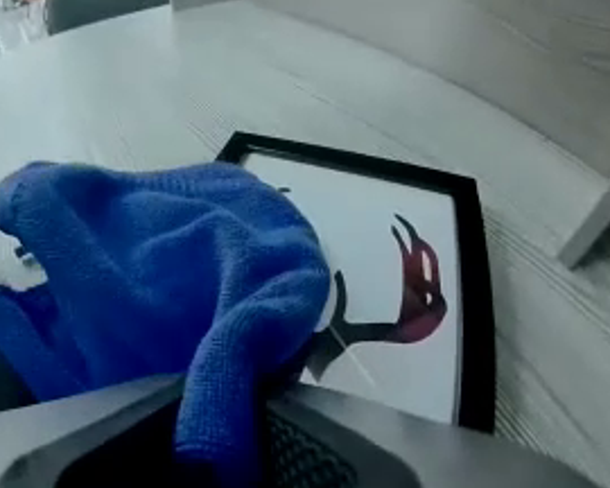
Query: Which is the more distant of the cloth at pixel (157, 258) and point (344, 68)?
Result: From the camera's viewpoint, the farther of the cloth at pixel (157, 258) and point (344, 68) is point (344, 68).
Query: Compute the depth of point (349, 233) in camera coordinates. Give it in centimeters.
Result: The range from the camera to point (349, 233) is 18.2 cm.
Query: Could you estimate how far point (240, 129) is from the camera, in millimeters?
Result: From the viewpoint of this photo, point (240, 129) is 243 mm away.
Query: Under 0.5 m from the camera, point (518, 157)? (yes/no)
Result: yes
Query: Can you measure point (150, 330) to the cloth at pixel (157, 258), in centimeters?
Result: The actual distance between point (150, 330) and the cloth at pixel (157, 258) is close to 2.6 cm.
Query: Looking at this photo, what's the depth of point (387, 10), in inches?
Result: From the viewpoint of this photo, point (387, 10) is 13.3 in away.
